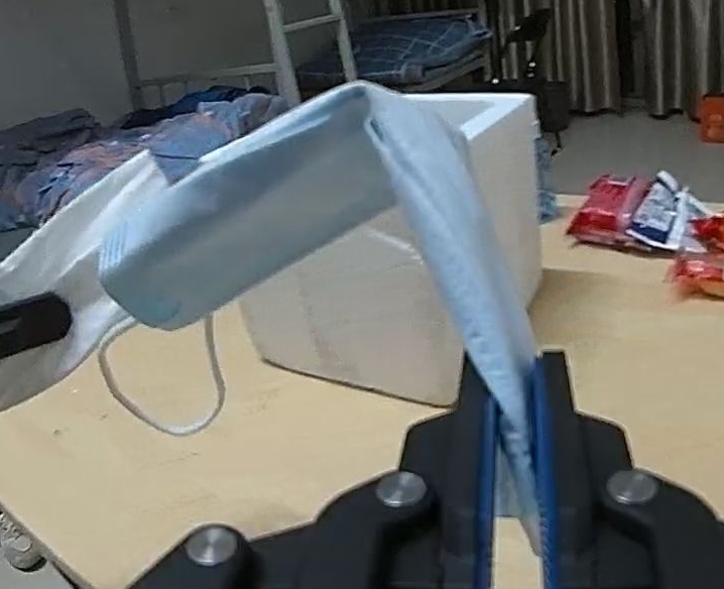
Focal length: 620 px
Q: Depth estimate for the spot at (x=644, y=4), please. Use centimeters.
A: 301.6
Q: Using depth, how far is the spot at (x=44, y=177) from the spot at (x=65, y=463) (centimeters)?
A: 144.8
Q: Who's farther from the camera here, the spot at (x=65, y=463) or the spot at (x=344, y=565)?
A: spot at (x=65, y=463)
Q: What depth does the camera see the spot at (x=170, y=453) at (centimeters)?
A: 38.5
Q: If I'm looking through this camera, how far away is the spot at (x=109, y=13) (centimeters)?
A: 242.9
Q: Estimate how far from the lens the spot at (x=44, y=177) is. Use centimeters.
A: 158.0
Q: Give me the depth of the spot at (x=337, y=341). Use centimeters.
A: 39.3
Q: Length of the straight line joining the spot at (x=170, y=453) and the spot at (x=644, y=4) (centimeters)?
A: 361.0
